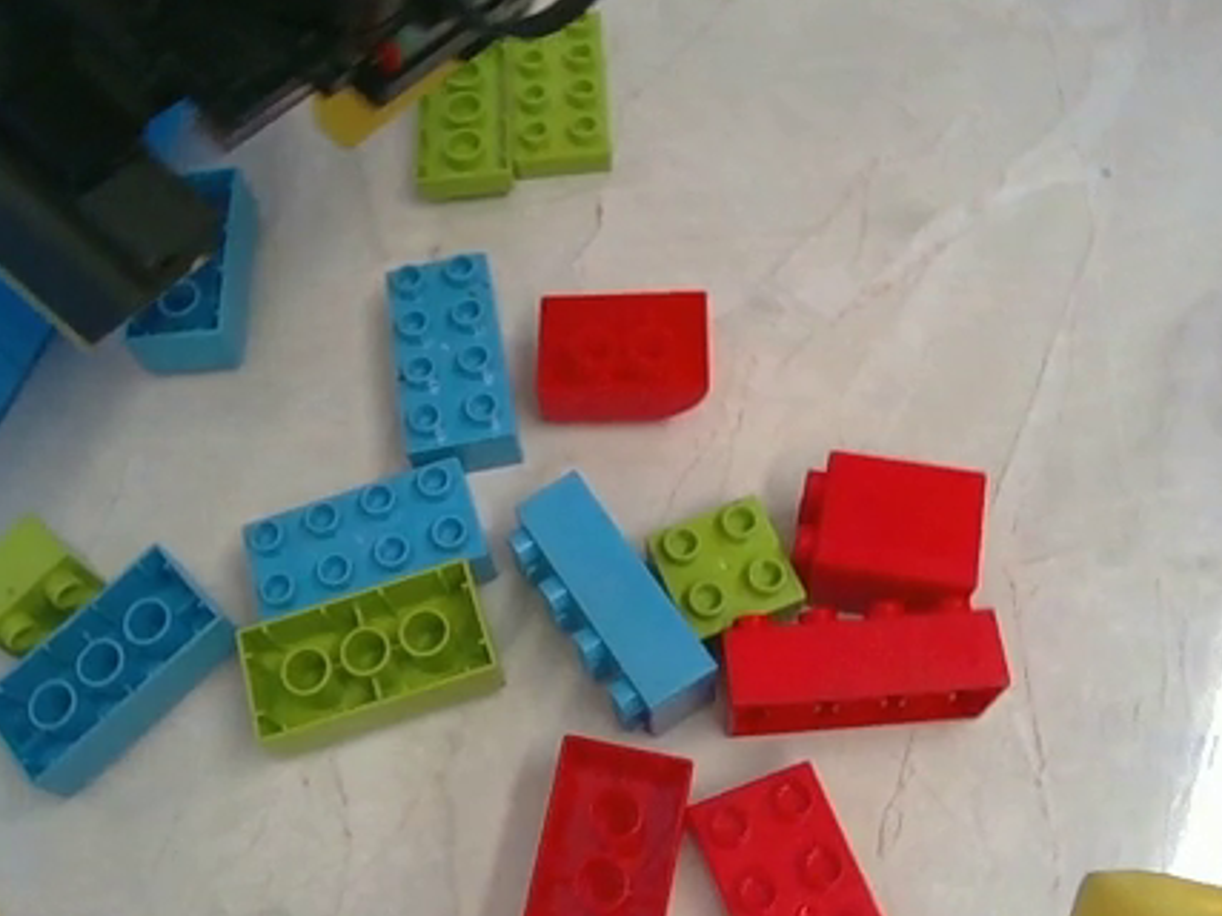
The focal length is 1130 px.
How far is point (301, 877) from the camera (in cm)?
28.8
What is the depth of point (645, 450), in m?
0.326
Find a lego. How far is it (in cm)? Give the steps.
Location: (611, 602)
Edges: (538, 492), (683, 716)
Size in the image = sqrt((683 - 538)^2 + (716 - 492)^2) = 267 px
Real size: about 6.7 cm
Depth = focal length * real size / size in the image = 1130 * 6.7 / 267 = 28.4 cm
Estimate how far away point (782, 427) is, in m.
0.323
